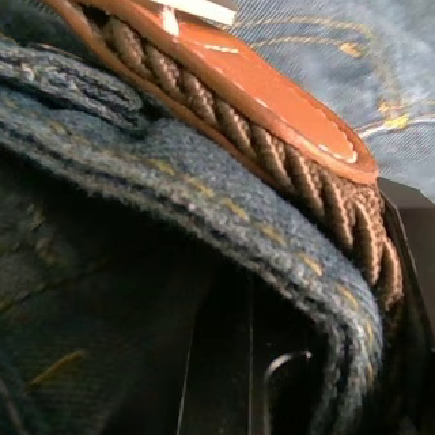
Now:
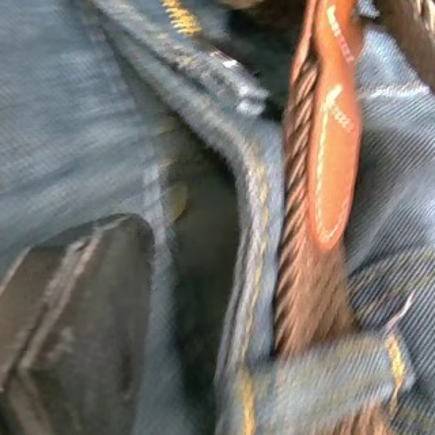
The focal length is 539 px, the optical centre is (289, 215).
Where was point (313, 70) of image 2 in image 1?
moved
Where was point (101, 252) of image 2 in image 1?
moved
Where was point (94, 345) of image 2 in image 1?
on the gripper
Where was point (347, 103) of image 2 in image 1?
moved
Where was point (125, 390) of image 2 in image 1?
on the gripper
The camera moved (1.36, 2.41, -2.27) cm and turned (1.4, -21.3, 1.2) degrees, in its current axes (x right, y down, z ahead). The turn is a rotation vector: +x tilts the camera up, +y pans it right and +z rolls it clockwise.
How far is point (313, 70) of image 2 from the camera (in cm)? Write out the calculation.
Same point in image 1: it moved, so can't triangulate
Estimated depth ≈ 10.5 cm
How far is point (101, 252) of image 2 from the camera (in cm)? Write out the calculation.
Same point in image 1: it moved, so can't triangulate
Estimated depth ≈ 7.5 cm
